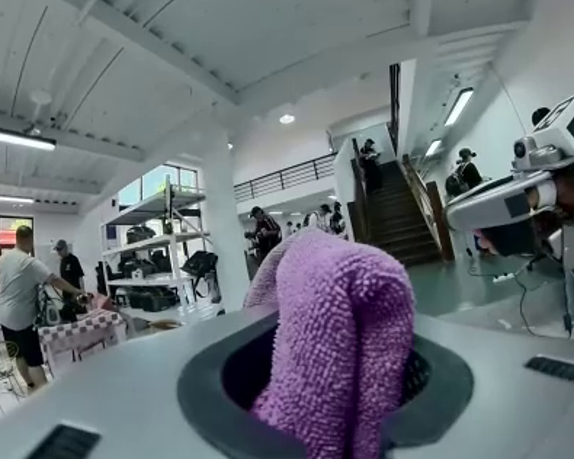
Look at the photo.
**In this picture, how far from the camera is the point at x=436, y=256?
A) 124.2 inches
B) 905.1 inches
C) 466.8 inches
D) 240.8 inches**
A) 124.2 inches

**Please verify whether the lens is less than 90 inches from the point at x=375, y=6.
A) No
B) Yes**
B) Yes

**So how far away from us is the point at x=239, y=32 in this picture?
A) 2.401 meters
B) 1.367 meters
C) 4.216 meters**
B) 1.367 meters

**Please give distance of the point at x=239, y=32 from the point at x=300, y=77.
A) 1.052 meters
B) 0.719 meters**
B) 0.719 meters

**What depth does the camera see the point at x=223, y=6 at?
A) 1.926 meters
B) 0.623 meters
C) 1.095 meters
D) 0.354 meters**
C) 1.095 meters

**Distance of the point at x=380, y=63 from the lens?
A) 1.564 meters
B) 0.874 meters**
A) 1.564 meters

